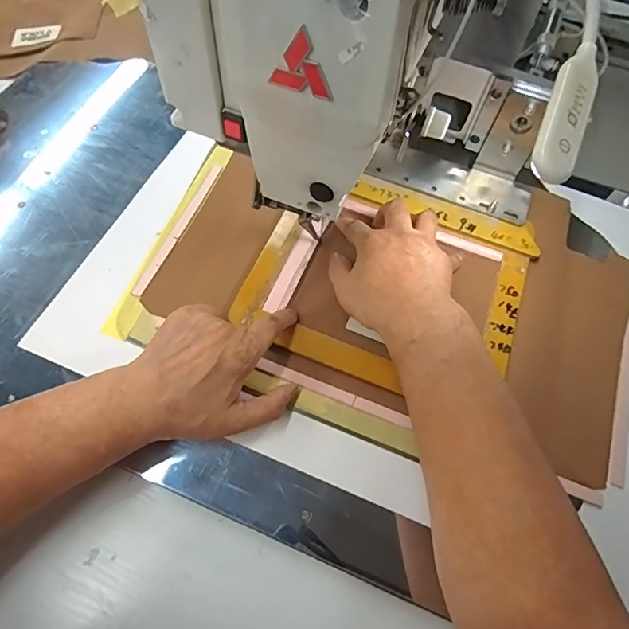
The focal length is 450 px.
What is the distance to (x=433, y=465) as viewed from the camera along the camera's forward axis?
0.29 m

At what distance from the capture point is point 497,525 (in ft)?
0.82

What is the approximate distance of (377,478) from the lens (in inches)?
14.41

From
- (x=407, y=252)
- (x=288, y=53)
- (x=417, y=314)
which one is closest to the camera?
(x=288, y=53)

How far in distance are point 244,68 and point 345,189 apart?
99 mm

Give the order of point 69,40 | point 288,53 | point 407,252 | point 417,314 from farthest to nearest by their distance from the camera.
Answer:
point 69,40 → point 407,252 → point 417,314 → point 288,53

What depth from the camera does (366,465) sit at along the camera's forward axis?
37.3cm

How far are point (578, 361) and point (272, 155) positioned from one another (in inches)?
12.19

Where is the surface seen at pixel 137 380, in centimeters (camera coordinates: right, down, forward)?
(-12.2, 4.6, 30.9)

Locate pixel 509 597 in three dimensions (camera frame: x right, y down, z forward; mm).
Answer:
(103, 149, 235)

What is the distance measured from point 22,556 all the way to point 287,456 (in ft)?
0.66

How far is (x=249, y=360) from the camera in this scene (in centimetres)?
32.3

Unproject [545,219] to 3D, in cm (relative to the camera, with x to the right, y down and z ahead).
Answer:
(23.4, -9.7, 45.5)

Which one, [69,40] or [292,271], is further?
[69,40]

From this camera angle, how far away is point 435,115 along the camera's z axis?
1.016 feet

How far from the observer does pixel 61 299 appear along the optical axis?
0.39 m

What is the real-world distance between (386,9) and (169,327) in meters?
0.24

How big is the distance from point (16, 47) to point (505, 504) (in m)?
0.73

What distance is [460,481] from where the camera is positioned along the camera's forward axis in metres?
0.27

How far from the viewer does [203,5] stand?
0.791 ft

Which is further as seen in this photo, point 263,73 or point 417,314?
point 417,314

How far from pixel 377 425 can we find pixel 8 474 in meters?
0.25
